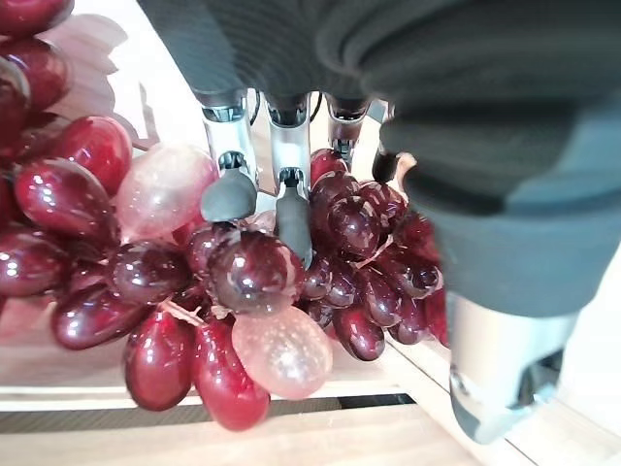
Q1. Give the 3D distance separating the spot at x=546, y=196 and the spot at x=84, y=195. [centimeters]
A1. Around 11.2 centimeters

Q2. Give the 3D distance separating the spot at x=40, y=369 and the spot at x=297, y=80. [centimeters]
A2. Around 10.3 centimeters

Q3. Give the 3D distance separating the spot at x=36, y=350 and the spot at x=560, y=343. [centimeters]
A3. Around 13.4 centimeters

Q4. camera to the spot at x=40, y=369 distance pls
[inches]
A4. Around 3.3 inches

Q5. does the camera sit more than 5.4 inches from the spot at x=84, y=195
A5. No

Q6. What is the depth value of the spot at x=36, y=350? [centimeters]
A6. Around 8.8 centimeters

